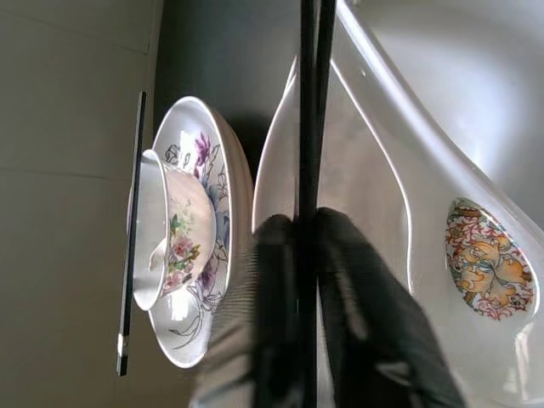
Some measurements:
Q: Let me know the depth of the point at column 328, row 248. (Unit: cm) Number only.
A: 7.7
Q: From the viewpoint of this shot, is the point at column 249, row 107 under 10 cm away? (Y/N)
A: N
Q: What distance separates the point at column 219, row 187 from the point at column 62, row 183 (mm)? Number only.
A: 335
